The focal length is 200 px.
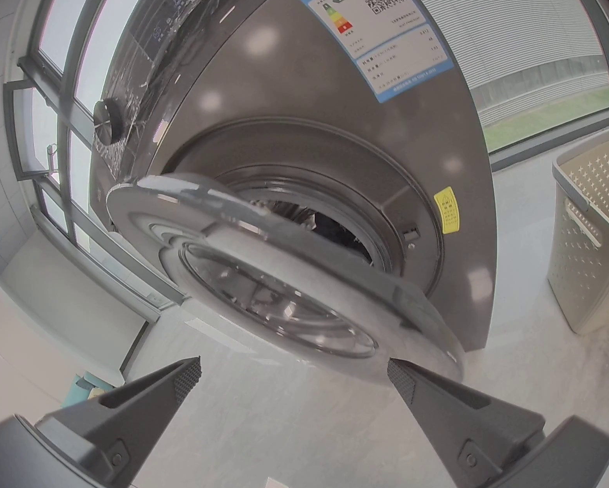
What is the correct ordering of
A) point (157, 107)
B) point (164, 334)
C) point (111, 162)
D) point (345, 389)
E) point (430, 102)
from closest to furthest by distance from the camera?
point (430, 102) < point (157, 107) < point (111, 162) < point (345, 389) < point (164, 334)

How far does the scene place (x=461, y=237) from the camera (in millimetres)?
195

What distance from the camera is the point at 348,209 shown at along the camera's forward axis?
0.216 metres

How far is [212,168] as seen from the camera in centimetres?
21.1

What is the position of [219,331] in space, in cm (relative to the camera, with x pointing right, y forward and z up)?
(-58.8, 125.2, -60.2)

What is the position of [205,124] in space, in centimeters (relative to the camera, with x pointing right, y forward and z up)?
(-9.4, 16.8, 11.8)

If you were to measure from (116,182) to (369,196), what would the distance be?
355 millimetres

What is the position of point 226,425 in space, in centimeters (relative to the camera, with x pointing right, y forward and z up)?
(-33.9, 65.2, -80.8)

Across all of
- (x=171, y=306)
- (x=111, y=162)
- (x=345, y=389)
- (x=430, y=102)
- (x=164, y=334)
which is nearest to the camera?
(x=430, y=102)

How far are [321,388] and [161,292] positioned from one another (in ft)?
7.949

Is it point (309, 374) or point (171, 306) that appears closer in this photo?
point (309, 374)

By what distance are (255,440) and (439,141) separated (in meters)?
0.955

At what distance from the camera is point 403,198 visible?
191 mm

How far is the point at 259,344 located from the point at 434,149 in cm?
102.7

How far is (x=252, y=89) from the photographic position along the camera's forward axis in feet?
0.463

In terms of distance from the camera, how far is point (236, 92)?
143 millimetres

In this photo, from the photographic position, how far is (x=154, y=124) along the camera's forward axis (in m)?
0.166

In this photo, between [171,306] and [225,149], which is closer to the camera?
[225,149]

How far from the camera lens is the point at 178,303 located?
226.9cm

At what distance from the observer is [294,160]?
0.190 metres

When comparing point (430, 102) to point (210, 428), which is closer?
point (430, 102)

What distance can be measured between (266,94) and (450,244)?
0.240 m

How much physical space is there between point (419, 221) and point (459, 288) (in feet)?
0.463
